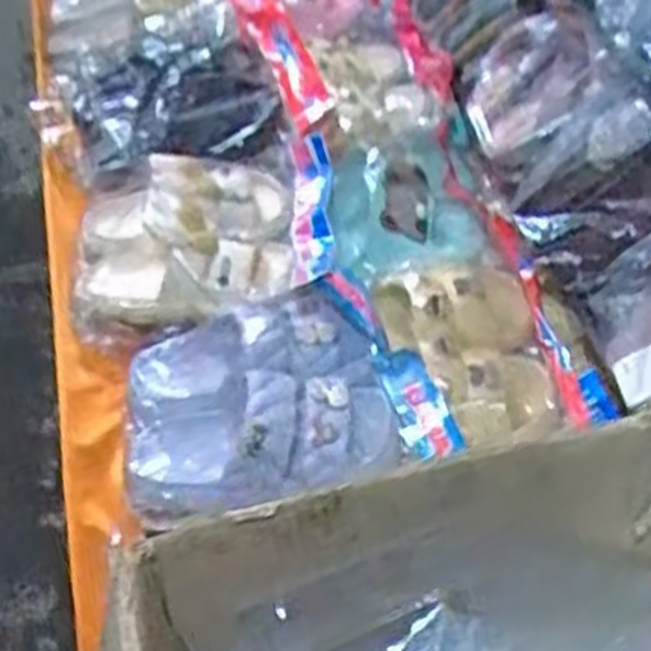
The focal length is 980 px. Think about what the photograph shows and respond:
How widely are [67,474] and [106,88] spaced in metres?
0.548

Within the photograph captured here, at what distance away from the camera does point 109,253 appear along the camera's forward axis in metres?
1.027

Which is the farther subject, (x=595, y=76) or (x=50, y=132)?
(x=50, y=132)

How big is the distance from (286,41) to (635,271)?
502 millimetres

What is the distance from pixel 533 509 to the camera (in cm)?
57.6

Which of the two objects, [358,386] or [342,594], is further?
[358,386]

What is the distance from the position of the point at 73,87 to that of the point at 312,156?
33.7cm

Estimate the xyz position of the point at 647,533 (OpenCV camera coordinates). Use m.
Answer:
(0.197, 0.128, 0.609)

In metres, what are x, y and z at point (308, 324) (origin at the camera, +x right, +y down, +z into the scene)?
(-0.016, -0.001, 0.898)

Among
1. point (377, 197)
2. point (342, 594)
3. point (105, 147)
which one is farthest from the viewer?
point (105, 147)

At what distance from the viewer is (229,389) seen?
0.876 m

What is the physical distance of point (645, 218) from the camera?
86.9 cm

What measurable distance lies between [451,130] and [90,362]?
1.600 ft

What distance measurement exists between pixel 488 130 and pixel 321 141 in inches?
7.29

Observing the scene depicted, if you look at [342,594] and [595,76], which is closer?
[342,594]

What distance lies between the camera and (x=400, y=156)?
3.500 feet

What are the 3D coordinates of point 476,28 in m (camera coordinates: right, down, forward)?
(0.171, -0.337, 1.114)

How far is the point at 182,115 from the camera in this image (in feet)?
3.711

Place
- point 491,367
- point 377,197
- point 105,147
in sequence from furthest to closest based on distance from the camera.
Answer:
point 105,147, point 377,197, point 491,367

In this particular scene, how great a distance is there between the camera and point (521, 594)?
24.07 inches

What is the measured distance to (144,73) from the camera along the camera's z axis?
1161 mm

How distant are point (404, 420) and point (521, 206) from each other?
0.853 ft

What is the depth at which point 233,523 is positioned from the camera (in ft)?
1.699
